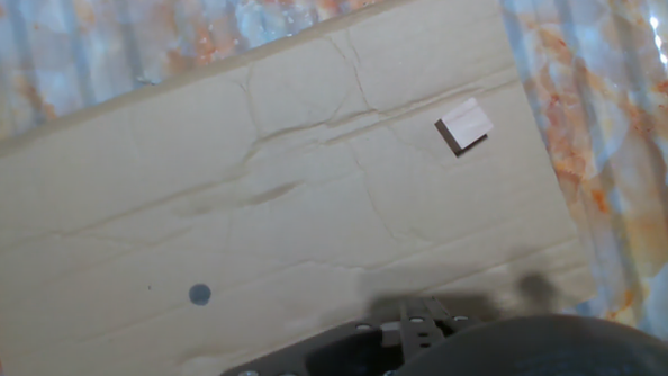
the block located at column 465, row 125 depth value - 392 mm.
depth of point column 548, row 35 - 431 mm.
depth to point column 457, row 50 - 421 mm.
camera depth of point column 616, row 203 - 426 mm.
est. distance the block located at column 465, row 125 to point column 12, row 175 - 371 mm.
